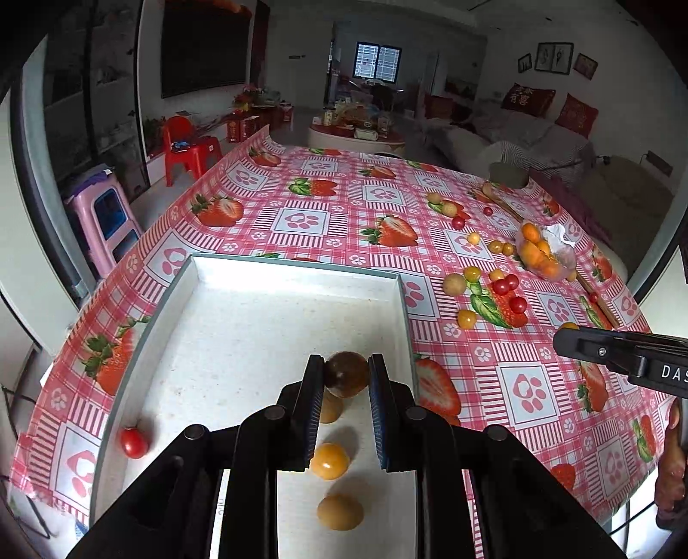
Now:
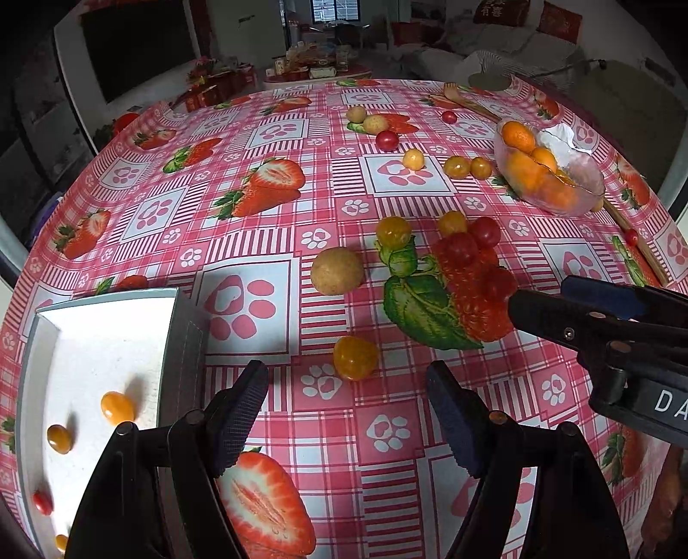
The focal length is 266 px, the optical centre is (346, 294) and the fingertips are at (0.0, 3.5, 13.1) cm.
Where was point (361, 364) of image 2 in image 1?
[473, 321]
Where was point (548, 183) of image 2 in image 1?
[543, 261]
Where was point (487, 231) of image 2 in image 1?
[512, 281]
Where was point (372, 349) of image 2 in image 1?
[475, 318]
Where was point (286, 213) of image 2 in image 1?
[413, 251]
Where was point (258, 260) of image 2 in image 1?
[407, 272]
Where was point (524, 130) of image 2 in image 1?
[534, 229]
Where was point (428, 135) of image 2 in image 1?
[477, 222]
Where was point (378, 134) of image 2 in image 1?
[453, 218]
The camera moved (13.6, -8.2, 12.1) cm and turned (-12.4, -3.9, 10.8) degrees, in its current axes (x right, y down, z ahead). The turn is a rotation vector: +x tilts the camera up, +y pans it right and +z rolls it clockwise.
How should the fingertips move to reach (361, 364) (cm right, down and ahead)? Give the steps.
Same point in image 1: (473, 321)
Lens distortion: too large to triangulate
Depth by eye ≈ 11.3 cm
Right of the camera = (x - centre x) × depth / focal length = (361 - 346) × 11.3 / 266 = 0.6 cm
Down from the camera = (y - centre y) × depth / focal length = (364 - 294) × 11.3 / 266 = 3.0 cm
Offset = (right, down, depth) - fingertips = (0.6, 3.0, 11.3) - (0.0, 3.5, 13.1) = (0.6, -0.5, -1.8) cm
Between the fingers? yes
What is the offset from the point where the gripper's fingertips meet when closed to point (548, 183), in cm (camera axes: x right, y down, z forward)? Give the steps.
Same point in image 1: (543, 261)
Lens distortion: large, but it has little effect on this depth
With the camera's turn undone = (543, 261) rotated by (12.4, 3.9, -10.8) degrees = (571, 152)
Parallax in y = 152 - 183 = -31 px
Pixels from centre = 152 - 294 = -142 px
Depth = (focal length × move down - pixels from centre × move ahead) / parallax = (266 × (-8.2) - (-142) × 12.1) / (-31) = (-2181.2 - (-1718.2)) / (-31) = -463 / (-31) = 14.9 cm
Right of the camera ≈ 15.6 cm
Down from the camera ≈ -8.7 cm
Offset = (right, down, depth) - fingertips = (15.6, -8.7, 14.9) - (0.0, 3.5, 13.1) = (15.6, -12.2, 1.8) cm
Between the fingers? no
